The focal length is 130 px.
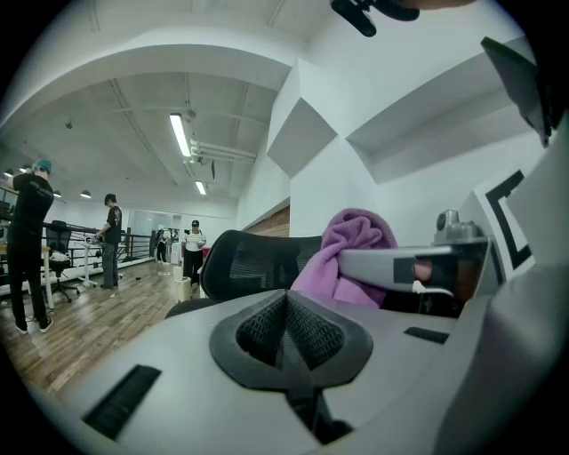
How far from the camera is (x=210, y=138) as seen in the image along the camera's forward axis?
7.704ft

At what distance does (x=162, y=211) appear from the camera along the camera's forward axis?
371.2cm

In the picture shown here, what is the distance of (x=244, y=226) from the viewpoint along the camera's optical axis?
284.5 centimetres

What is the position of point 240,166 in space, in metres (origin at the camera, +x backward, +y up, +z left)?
(-3.195, 1.524, 1.118)

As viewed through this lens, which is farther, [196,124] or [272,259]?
[196,124]

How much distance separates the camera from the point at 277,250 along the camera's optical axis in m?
0.31

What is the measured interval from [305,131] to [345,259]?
1.846 feet

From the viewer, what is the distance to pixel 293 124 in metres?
0.49

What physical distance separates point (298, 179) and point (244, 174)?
3.30 m

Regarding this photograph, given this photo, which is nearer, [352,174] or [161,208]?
[352,174]

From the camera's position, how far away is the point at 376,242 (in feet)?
0.36

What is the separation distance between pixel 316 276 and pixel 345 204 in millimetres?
335

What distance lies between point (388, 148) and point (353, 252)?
1.887ft

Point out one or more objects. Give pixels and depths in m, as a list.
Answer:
- cloth [355, 230]: 0.115 m

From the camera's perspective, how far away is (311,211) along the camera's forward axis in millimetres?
569

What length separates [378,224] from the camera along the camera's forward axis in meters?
0.11

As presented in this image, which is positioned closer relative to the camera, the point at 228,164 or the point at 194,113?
the point at 194,113

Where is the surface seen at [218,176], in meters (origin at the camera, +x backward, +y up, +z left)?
(-3.729, 1.513, 2.012)
